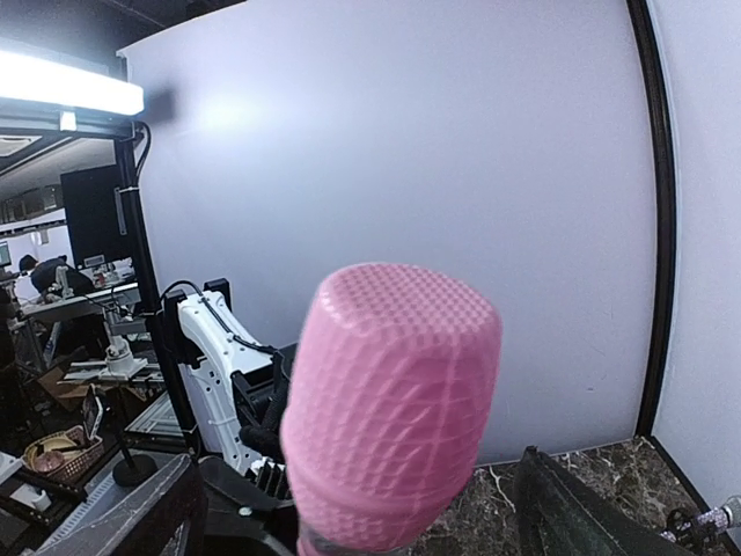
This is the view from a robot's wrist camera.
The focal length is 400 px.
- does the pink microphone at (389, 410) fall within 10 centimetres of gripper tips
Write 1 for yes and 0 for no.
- 1
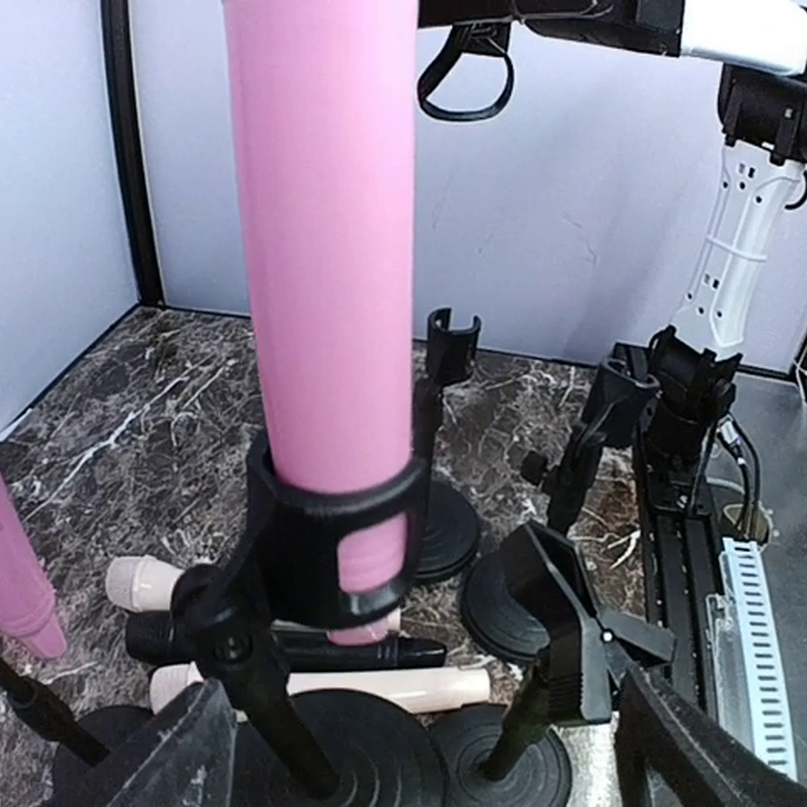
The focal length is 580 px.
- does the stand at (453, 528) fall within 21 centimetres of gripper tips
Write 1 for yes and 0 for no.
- 0
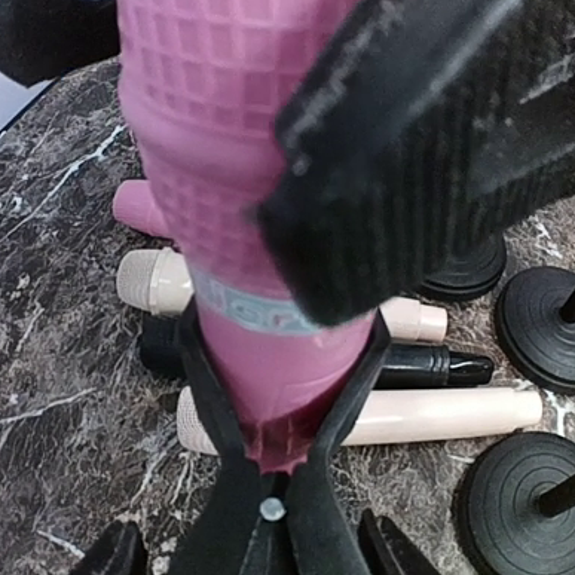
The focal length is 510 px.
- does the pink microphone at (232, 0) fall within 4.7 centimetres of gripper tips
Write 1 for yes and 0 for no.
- 0
